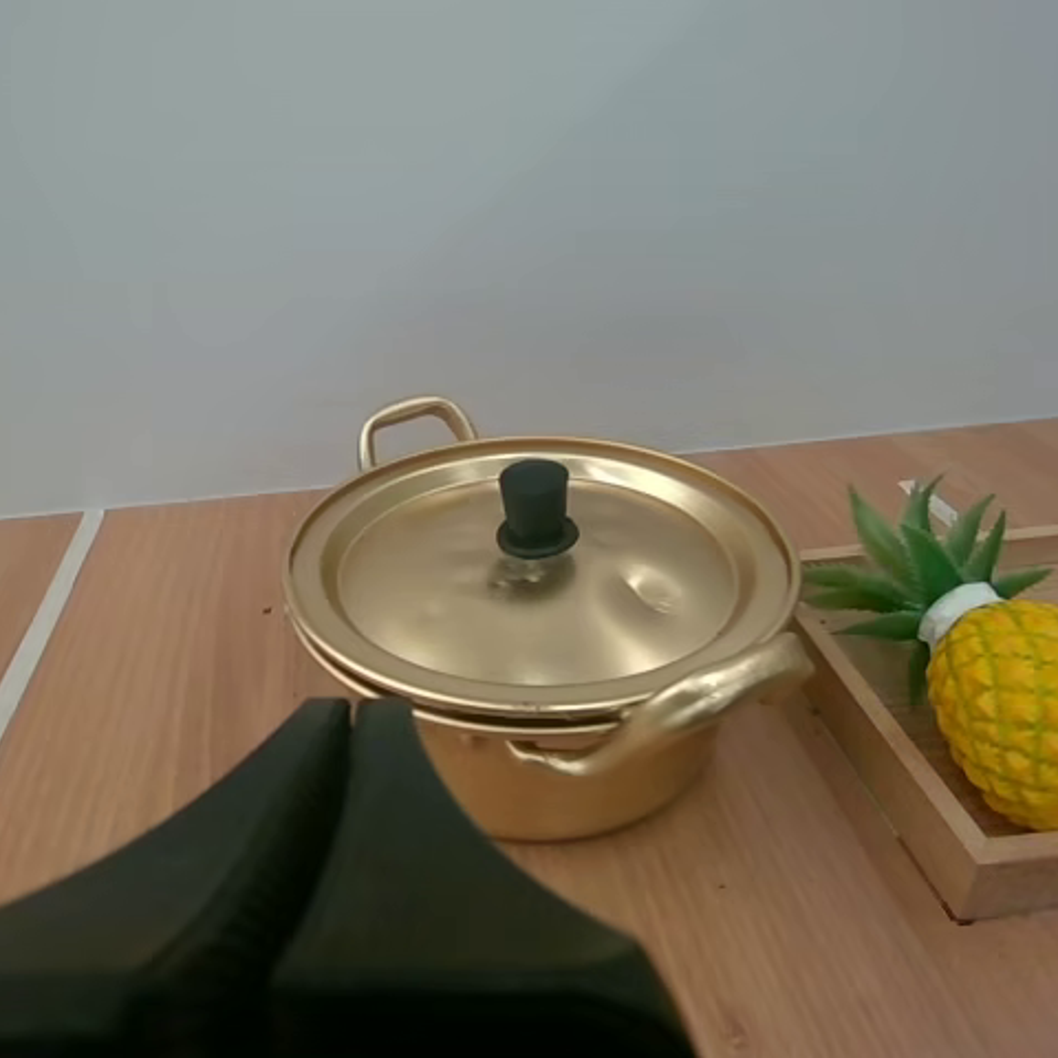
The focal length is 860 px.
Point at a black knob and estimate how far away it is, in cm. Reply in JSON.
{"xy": [538, 530], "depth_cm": 28.0}
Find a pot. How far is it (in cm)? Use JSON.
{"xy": [574, 600], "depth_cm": 26.3}
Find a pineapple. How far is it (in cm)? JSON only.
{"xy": [1034, 688], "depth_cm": 23.8}
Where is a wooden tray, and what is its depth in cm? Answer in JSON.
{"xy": [990, 869], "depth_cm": 23.4}
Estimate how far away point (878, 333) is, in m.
0.485
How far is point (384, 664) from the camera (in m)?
0.245
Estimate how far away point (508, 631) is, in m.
0.254
